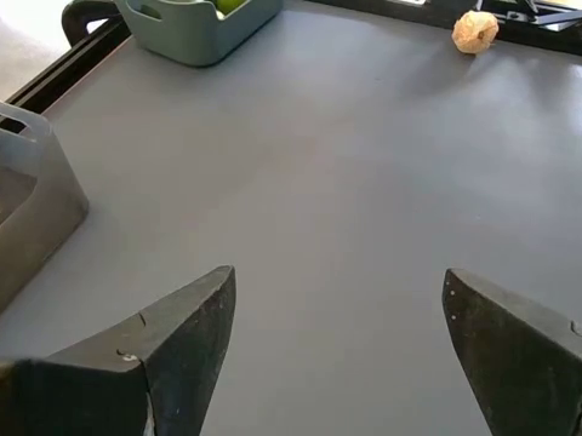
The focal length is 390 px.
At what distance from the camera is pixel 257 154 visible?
1.199 ft

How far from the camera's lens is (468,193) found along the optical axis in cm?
33.4

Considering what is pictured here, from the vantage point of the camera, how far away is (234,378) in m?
0.252

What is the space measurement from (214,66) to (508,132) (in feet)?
1.044

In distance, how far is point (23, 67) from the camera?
1.830 meters

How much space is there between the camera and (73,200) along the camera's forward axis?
308 millimetres

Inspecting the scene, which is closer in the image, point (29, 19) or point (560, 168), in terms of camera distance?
point (560, 168)

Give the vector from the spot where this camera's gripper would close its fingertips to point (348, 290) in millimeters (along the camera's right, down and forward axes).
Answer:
(29, 32, 176)

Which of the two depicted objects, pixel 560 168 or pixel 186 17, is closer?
pixel 560 168

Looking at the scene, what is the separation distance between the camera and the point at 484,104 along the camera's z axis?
39.9 centimetres

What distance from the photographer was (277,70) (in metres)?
0.439

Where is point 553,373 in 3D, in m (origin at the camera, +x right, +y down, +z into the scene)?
(0.043, 0.026, 0.063)

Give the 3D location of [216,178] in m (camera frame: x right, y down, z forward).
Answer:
(-0.066, -0.035, 0.350)

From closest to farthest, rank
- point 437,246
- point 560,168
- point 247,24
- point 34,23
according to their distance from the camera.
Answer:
point 437,246 → point 560,168 → point 247,24 → point 34,23

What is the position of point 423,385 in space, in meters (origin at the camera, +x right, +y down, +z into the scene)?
(0.084, 0.107, 0.245)

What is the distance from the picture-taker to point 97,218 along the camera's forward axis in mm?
328

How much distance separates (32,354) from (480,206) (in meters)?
0.354

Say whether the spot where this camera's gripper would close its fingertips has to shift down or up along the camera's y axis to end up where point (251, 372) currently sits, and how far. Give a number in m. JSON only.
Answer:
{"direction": "down", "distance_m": 0.080}

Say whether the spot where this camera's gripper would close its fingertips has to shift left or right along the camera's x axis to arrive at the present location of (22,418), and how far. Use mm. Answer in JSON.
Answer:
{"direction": "left", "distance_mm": 39}

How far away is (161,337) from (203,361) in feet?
0.063

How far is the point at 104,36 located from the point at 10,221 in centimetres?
29.5

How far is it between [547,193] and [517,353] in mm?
319

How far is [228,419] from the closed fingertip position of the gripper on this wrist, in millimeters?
172

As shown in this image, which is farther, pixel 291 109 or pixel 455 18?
pixel 455 18

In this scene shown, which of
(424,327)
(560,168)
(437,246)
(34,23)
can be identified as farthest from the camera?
(34,23)

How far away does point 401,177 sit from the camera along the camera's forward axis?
0.346m

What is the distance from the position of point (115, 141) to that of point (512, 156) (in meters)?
0.374
